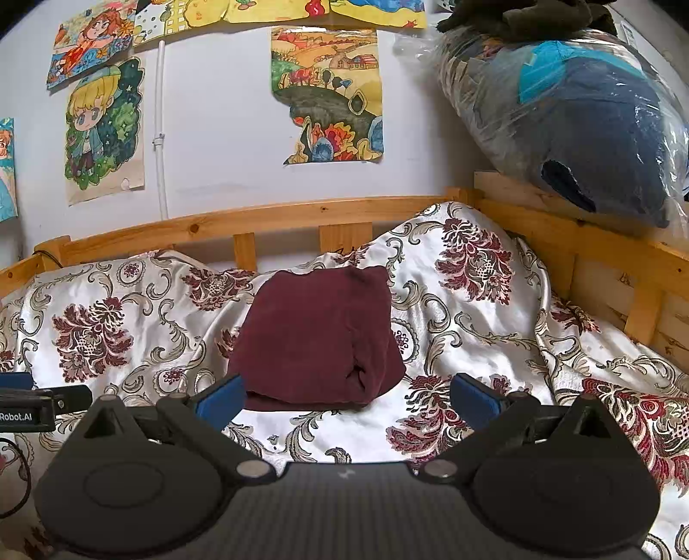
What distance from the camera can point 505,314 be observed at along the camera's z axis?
45.3cm

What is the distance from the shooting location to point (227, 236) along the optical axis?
649 millimetres

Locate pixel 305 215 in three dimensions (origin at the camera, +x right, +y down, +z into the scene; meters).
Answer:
(-0.093, -0.177, 0.668)

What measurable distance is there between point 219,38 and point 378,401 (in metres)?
0.843

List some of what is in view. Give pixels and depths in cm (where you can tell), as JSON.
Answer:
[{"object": "clear plastic bag", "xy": [572, 116]}, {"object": "landscape poster", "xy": [327, 95], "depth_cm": 64.2}, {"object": "dark olive cloth", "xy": [538, 15]}]

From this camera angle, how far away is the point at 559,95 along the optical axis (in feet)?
1.015

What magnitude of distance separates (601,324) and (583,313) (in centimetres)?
3.6

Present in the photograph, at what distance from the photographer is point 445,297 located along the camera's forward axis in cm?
48.4

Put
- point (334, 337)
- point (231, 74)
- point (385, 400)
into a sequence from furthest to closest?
point (231, 74)
point (334, 337)
point (385, 400)

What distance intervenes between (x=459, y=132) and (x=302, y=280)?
0.581m

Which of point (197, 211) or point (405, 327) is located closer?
point (405, 327)

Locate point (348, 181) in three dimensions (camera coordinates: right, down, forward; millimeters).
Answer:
(-1, -278, 730)

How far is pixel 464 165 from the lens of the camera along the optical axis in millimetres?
764

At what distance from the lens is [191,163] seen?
63.7 cm

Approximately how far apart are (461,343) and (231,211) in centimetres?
52.3

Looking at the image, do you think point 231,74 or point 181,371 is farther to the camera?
point 231,74

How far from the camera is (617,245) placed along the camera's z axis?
13.36 inches

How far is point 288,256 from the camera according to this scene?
723 mm
